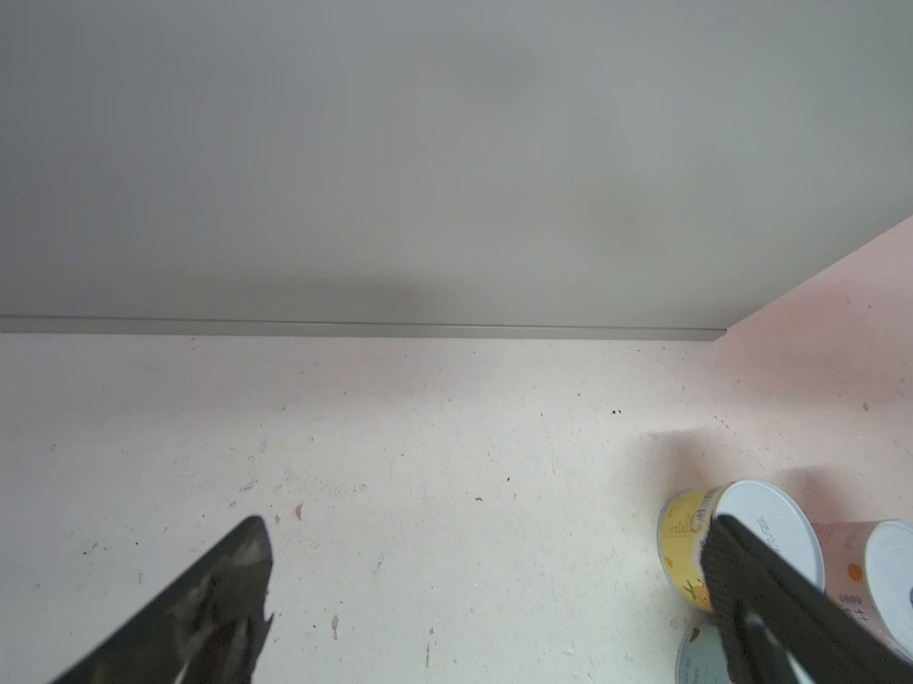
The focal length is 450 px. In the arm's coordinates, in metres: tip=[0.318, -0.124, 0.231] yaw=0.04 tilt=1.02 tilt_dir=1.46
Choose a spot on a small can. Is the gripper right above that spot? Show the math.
Small can: pixel (892, 580)
Where the gripper would land: (401, 564)
Error right in the picture ~ 0.300 m
Error up in the picture ~ -0.011 m
Picture right, in the arm's axes = (cos(yaw), sin(yaw)) = (cos(0.04), sin(0.04)) = (0.999, 0.040)
Picture up, in the arm's axes = (-sin(yaw), cos(yaw)) = (-0.040, 0.999)
Move = error right * picture right + error up * picture up = 0.300 * (0.999, 0.040) + (-0.011) * (-0.040, 0.999) = (0.300, 0.001) m
Goal = tip + move = (0.318, -0.124) + (0.300, 0.001) = (0.618, -0.123) m
Length of the move = sqrt(0.300**2 + 0.001**2) = 0.300 m
Lined up (within 0.02 m)? 0.300 >= 0.02, so no
